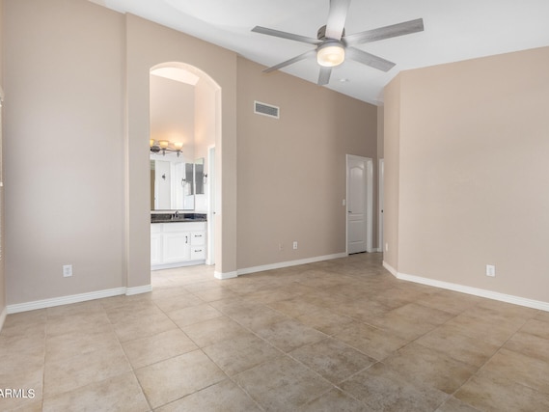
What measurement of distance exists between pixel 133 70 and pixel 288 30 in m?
1.89

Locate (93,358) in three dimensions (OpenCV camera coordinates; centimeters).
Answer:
(-133, 112, 219)

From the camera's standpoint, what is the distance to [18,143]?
9.80 feet

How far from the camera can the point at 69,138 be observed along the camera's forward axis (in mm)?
3236

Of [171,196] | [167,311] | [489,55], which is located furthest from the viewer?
[171,196]

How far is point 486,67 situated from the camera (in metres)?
3.69

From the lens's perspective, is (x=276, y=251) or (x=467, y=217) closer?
(x=467, y=217)

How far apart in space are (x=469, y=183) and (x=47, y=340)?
4.80 meters

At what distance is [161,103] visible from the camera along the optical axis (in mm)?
5511

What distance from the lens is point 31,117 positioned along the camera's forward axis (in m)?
3.05

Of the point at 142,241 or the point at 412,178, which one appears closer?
the point at 142,241

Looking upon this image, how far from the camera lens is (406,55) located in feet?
13.1

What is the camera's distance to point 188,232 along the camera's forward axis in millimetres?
5187

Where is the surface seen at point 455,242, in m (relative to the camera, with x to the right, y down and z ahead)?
(2.41, 0.49, 3.94)

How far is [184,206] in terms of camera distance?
5724 mm

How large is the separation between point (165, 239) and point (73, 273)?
1.70 metres

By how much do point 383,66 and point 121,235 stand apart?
141 inches

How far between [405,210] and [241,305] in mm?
2763

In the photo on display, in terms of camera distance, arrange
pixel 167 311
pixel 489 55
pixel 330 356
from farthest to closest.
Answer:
pixel 489 55 > pixel 167 311 > pixel 330 356

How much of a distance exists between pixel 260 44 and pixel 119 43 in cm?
175

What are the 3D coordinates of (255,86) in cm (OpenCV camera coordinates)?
(-30, -190, 470)

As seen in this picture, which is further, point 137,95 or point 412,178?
point 412,178

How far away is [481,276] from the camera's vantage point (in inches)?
147
